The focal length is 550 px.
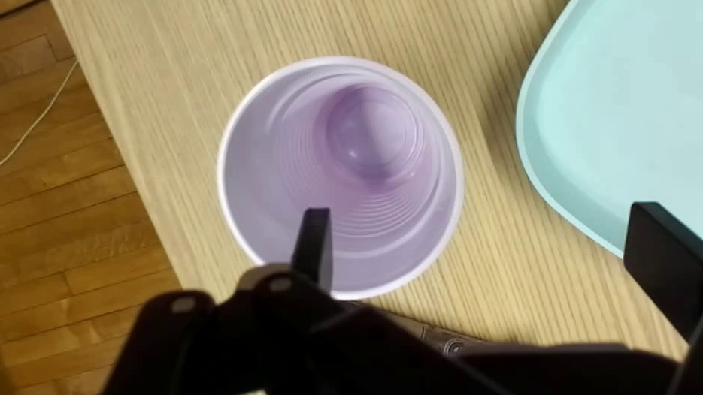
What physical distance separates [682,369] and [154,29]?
1.043 feet

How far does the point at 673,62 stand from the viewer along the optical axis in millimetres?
288

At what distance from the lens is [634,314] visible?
324 millimetres

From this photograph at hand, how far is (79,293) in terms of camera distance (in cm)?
123.7

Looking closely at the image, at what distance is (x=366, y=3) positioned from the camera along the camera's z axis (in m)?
0.304

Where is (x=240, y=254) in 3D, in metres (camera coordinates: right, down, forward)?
(-0.070, 0.036, 0.356)

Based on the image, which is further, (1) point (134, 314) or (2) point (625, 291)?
(1) point (134, 314)

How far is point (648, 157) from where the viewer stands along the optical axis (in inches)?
11.90

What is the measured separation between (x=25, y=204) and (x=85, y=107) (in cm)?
26.5

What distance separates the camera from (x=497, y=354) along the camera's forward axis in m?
0.099

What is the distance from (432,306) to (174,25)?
229mm

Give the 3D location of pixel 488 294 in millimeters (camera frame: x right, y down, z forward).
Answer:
(84, 59, 337)

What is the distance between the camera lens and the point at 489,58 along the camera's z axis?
30.2cm

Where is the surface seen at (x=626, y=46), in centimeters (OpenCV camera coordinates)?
(14.9, -8.2, 29.0)

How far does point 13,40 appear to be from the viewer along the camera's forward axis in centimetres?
109.9

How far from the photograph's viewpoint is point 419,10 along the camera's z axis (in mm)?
301

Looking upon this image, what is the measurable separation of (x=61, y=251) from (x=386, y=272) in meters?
1.181

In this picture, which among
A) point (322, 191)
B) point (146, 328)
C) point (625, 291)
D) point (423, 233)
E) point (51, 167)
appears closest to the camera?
point (146, 328)

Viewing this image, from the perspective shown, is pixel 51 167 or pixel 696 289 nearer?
pixel 696 289

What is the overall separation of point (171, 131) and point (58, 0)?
9.9 cm

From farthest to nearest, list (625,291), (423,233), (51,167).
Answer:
1. (51,167)
2. (625,291)
3. (423,233)

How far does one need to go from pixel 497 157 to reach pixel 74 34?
0.852 feet

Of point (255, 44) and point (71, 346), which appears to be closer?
point (255, 44)
